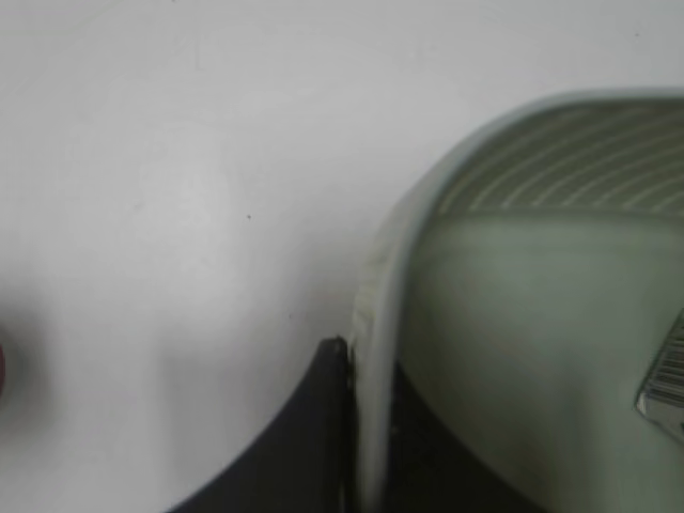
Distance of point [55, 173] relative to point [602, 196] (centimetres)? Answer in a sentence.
I get 21 centimetres.
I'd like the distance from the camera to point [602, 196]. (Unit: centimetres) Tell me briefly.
Roughly 19 centimetres.
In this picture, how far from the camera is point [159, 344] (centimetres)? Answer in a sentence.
It's roughly 21 centimetres from the lens.
